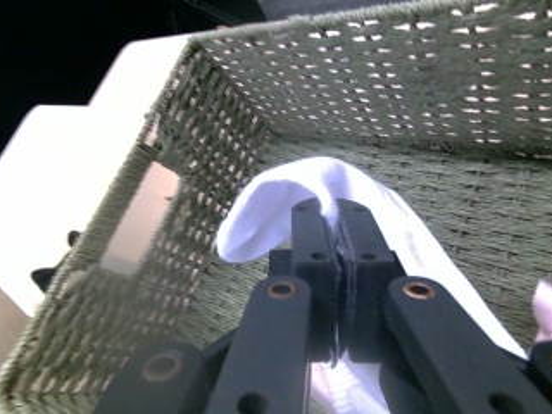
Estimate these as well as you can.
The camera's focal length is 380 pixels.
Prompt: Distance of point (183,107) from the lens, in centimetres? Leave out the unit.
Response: 27.6

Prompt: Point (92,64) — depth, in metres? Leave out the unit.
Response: 1.325

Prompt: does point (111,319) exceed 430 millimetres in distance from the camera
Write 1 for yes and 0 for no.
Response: 0

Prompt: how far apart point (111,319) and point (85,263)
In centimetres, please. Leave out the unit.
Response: 4.8

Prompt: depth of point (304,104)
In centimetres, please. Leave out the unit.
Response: 28.4

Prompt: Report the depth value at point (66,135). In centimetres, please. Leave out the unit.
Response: 51.4

